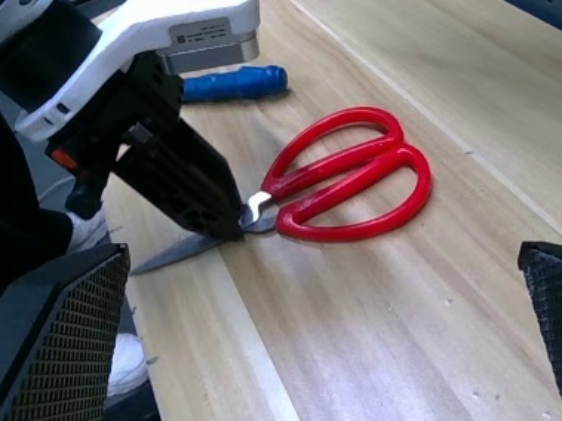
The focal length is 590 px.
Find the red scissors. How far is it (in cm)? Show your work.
Position in the image: (380, 156)
Edge pixels: (267, 174), (432, 174)
Apparent size = 432 - 267 = 165 px
Actual size: about 9.3 cm
Distance = focal length * actual size / apparent size = 590 * 9.3 / 165 = 33.3 cm
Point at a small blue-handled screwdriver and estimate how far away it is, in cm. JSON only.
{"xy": [251, 82], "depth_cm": 38.8}
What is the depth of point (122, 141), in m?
0.265
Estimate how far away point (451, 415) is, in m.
0.228
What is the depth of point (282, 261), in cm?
30.5
